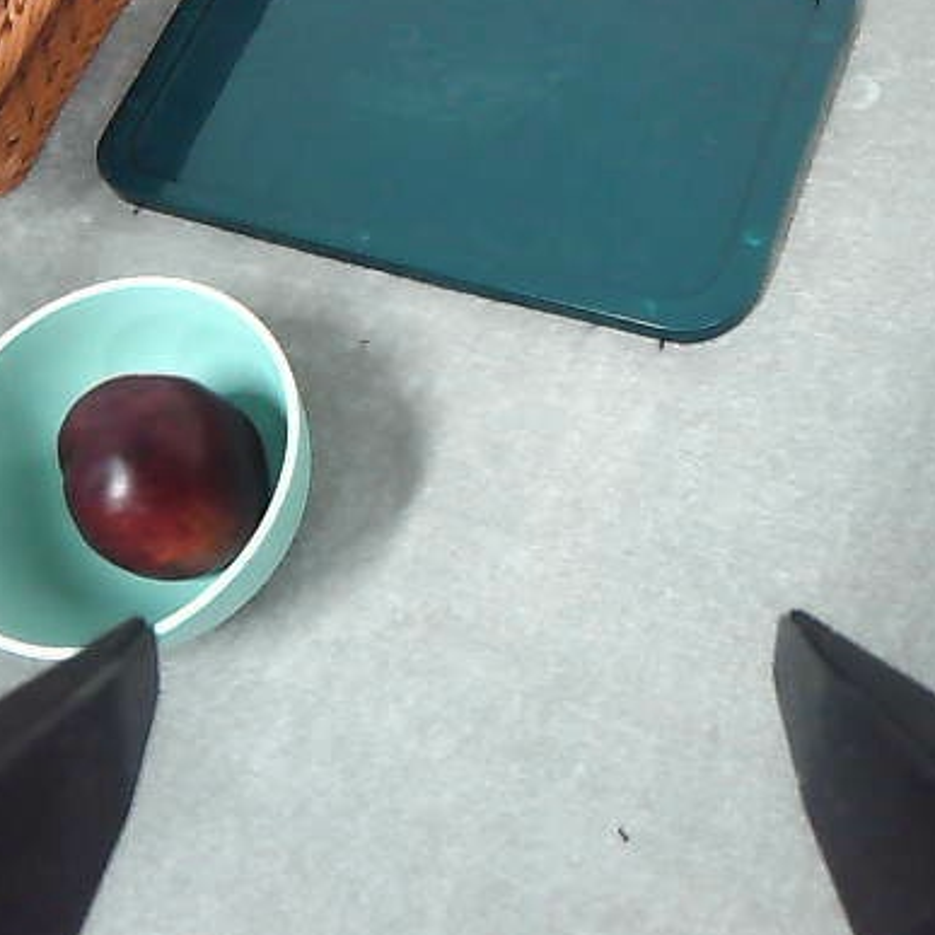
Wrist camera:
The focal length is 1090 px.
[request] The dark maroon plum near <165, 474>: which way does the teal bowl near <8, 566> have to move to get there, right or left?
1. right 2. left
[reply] 1. right
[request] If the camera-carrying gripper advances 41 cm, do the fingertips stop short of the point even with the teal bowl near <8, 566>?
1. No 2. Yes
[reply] 1. No
